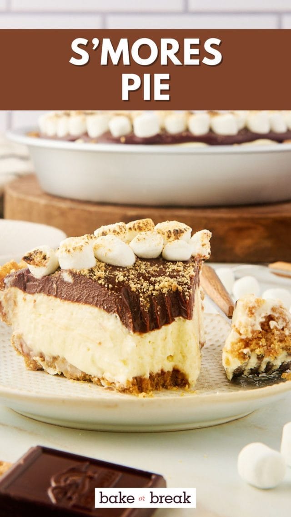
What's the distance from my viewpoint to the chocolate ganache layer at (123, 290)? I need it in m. around 0.418 metres
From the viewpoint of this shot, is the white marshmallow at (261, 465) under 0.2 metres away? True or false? false
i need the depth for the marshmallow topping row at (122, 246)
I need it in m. around 0.428 metres
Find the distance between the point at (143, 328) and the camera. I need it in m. around 0.419 metres
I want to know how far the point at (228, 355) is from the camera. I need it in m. around 0.423 metres
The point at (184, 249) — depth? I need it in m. around 0.440 metres
